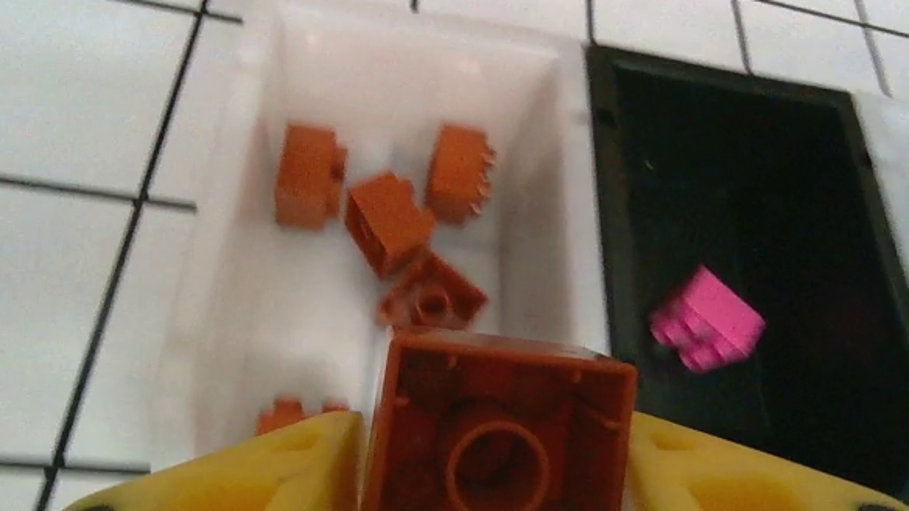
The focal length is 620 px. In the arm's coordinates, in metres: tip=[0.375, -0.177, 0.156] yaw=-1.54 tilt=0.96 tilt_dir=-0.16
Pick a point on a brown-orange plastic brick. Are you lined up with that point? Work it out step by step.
Brown-orange plastic brick: at (492, 447)
Going straight down, the gripper lands at: (479, 441)
Gap right in the image ~ -0.001 m
Gap up in the image ~ -0.002 m
Image right, in the arm's axes = (cos(yaw), sin(yaw)) = (cos(-1.54), sin(-1.54)) = (0.031, -1.000)
Image up, in the arm's axes = (-sin(yaw), cos(yaw)) = (1.000, 0.031)
Move = gap right * image right + gap up * image up = -0.001 * (0.031, -1.000) + (-0.002) * (1.000, 0.031) = (-0.002, 0.001) m
Target = tip + move = (0.375, -0.177) + (-0.002, 0.001) = (0.373, -0.176) m
Distance to move = sqrt((-0.002)**2 + 0.001**2) = 0.002 m
Lined up (within 0.02 m)? 0.002 < 0.02, so yes
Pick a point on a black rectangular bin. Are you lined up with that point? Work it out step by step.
Black rectangular bin: at (754, 167)
Going straight down, the gripper lands at: (479, 441)
Gap right in the image ~ 0.162 m
Gap up in the image ~ 0.138 m
Image right, in the arm's axes = (cos(yaw), sin(yaw)) = (cos(-1.54), sin(-1.54)) = (0.031, -1.000)
Image up, in the arm's axes = (-sin(yaw), cos(yaw)) = (1.000, 0.031)
Move = gap right * image right + gap up * image up = 0.162 * (0.031, -1.000) + 0.138 * (1.000, 0.031) = (0.143, -0.158) m
Target = tip + move = (0.375, -0.177) + (0.143, -0.158) = (0.518, -0.335) m
Distance to move = sqrt(0.143**2 + (-0.158)**2) = 0.213 m
Lined up (within 0.02 m)? 0.213 >= 0.02, so no
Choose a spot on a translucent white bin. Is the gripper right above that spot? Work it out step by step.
Translucent white bin: at (270, 58)
Going straight down, the gripper lands at: (479, 441)
Gap right in the image ~ -0.051 m
Gap up in the image ~ 0.128 m
Image right, in the arm's axes = (cos(yaw), sin(yaw)) = (cos(-1.54), sin(-1.54)) = (0.031, -1.000)
Image up, in the arm's axes = (-sin(yaw), cos(yaw)) = (1.000, 0.031)
Move = gap right * image right + gap up * image up = -0.051 * (0.031, -1.000) + 0.128 * (1.000, 0.031) = (0.126, 0.055) m
Target = tip + move = (0.375, -0.177) + (0.126, 0.055) = (0.501, -0.122) m
Distance to move = sqrt(0.126**2 + 0.055**2) = 0.137 m
Lined up (within 0.02 m)? 0.137 >= 0.02, so no
